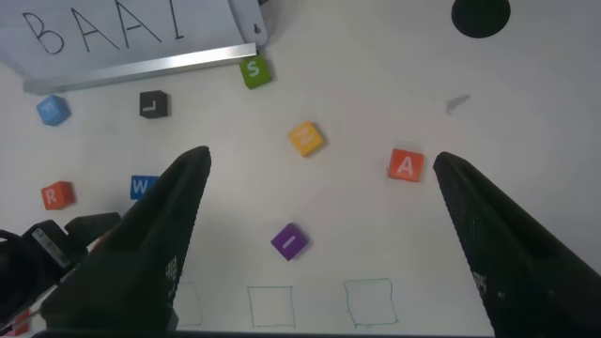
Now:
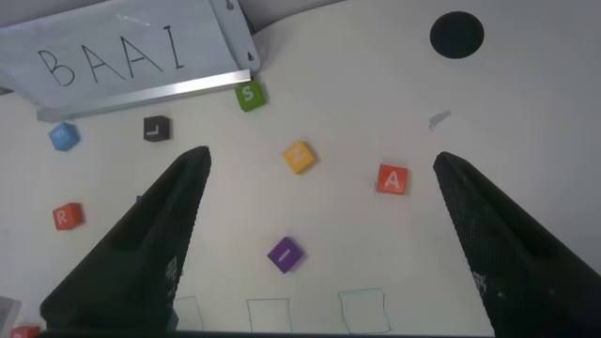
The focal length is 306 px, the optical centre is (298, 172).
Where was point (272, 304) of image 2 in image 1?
[275, 292]
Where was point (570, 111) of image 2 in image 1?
[597, 98]
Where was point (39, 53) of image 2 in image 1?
[24, 15]
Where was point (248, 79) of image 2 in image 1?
[254, 53]
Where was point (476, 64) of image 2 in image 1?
[499, 45]
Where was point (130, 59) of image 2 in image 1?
[126, 27]
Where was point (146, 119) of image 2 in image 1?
[142, 94]
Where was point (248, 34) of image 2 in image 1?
[256, 3]
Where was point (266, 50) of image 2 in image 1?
[274, 22]
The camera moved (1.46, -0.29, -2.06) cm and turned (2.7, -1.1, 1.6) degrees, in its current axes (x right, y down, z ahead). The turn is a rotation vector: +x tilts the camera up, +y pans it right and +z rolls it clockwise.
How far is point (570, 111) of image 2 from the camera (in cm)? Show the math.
Same point in image 1: (597, 98)
Lens distortion: small
Without the rotation = (597, 98) rotated by (-2.7, 1.1, -1.6) degrees = (603, 103)
Shift in x = 603 - 570 = 33 px
Pixels from centre = 603 - 298 = 305 px
Depth = (focal length · move right - pixels from centre · move ahead) / shift = (306 · 1.46 - 305 · (-2.06)) / 33 = (446.76 - (-628.3)) / 33 = 1075.06 / 33 = 32.6 cm
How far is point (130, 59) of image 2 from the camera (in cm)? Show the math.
Same point in image 1: (126, 27)
Lens distortion: small
Without the rotation = (126, 27) rotated by (-2.7, 1.1, -1.6) degrees = (133, 50)
Shift in y = 50 - 59 = -9 px, too small to triangulate
Depth by eye ≈ 37.1 cm
